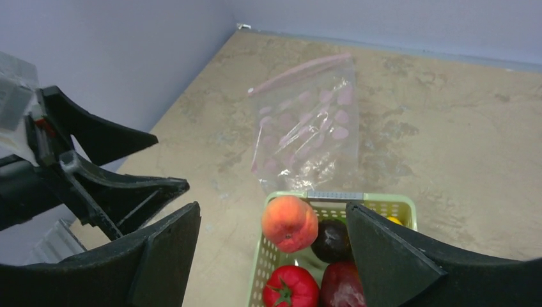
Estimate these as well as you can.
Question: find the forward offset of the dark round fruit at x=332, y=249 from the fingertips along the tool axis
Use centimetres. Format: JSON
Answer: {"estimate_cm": 9.0}

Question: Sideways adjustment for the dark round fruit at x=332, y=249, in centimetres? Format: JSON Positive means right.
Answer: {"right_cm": 8.0}

